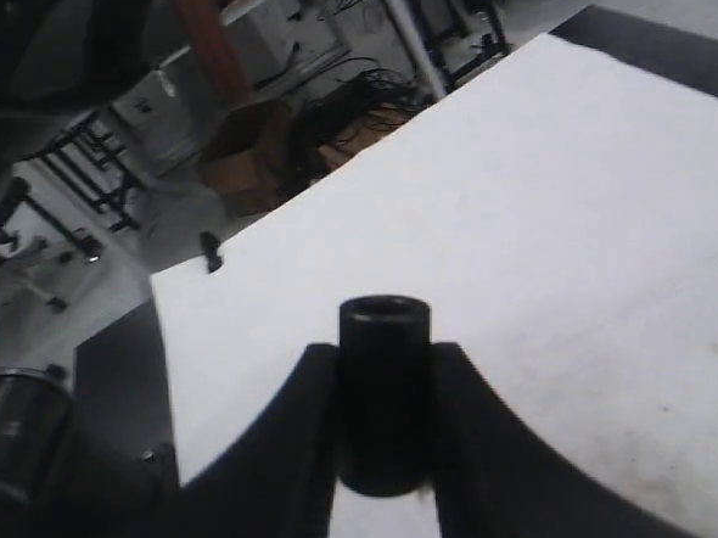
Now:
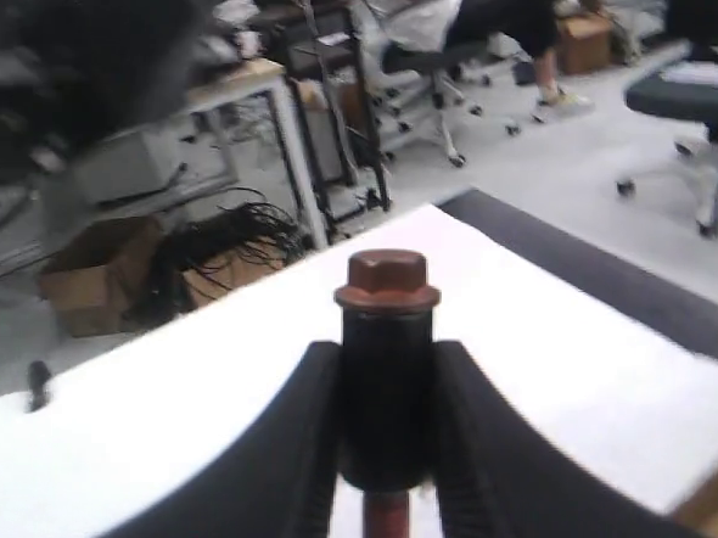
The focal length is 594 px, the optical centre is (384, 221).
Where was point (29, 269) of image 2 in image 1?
[189, 162]
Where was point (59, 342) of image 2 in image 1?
[227, 221]
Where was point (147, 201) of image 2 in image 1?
[272, 86]
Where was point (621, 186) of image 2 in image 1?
out of view
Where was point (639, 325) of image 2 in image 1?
out of view
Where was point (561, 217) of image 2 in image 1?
[708, 26]
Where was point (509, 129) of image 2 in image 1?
out of view
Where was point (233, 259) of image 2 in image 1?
[360, 130]
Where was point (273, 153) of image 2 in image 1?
[378, 15]
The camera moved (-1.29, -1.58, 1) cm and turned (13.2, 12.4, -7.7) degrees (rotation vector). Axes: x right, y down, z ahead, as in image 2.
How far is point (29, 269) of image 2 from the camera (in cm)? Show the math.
Same point in image 1: (189, 162)
Lens distortion: small
Without the rotation = (189, 162) rotated by (-13.2, -12.4, 7.7) degrees = (35, 263)
Parallax in x = 35 − 29 = 6 px, too small to triangulate
Depth by eye ≈ 257.7 cm
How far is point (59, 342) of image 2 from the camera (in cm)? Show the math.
Same point in image 1: (227, 221)
Lens distortion: small
Without the rotation = (227, 221) rotated by (-13.2, -12.4, 7.7) degrees = (64, 333)
Parallax in y = 333 − 342 = -9 px, too small to triangulate
Depth by eye ≈ 203.5 cm
